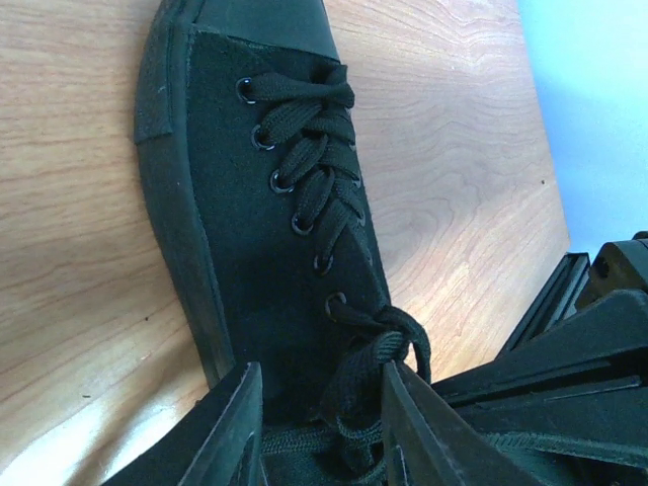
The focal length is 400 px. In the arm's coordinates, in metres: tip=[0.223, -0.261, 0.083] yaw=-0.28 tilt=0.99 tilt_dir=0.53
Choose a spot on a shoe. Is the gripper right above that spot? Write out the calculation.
Shoe: at (255, 194)
Where the gripper would land: (179, 368)
Gap right in the picture ~ 0.005 m
Gap up in the picture ~ 0.060 m
Picture right, in the arm's axes = (cos(yaw), sin(yaw)) = (cos(-0.28), sin(-0.28)) = (0.961, -0.276)
Picture up, in the arm's axes = (-sin(yaw), cos(yaw)) = (0.276, 0.961)
Move = gap right * picture right + gap up * picture up = 0.005 * (0.961, -0.276) + 0.060 * (0.276, 0.961) = (0.021, 0.056) m
Target = tip + move = (0.223, -0.261) + (0.021, 0.056) = (0.244, -0.205) m
Distance to move = sqrt(0.021**2 + 0.056**2) = 0.060 m
Lined up (within 0.02 m)? 0.060 >= 0.02, so no
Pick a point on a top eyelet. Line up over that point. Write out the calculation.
Top eyelet: at (244, 83)
Where the gripper would land: (179, 368)
Gap right in the picture ~ -0.006 m (measured parallel to the ground, though from here the point appears right of the landing spot)
Gap up in the picture ~ 0.095 m
Picture right, in the arm's axes = (cos(yaw), sin(yaw)) = (cos(-0.28), sin(-0.28)) = (0.961, -0.276)
Picture up, in the arm's axes = (-sin(yaw), cos(yaw)) = (0.276, 0.961)
Move = gap right * picture right + gap up * picture up = -0.006 * (0.961, -0.276) + 0.095 * (0.276, 0.961) = (0.020, 0.093) m
Target = tip + move = (0.223, -0.261) + (0.020, 0.093) = (0.243, -0.168) m
Distance to move = sqrt(0.020**2 + 0.093**2) = 0.095 m
Lined up to begin with (within 0.02 m)? 0.095 >= 0.02, so no
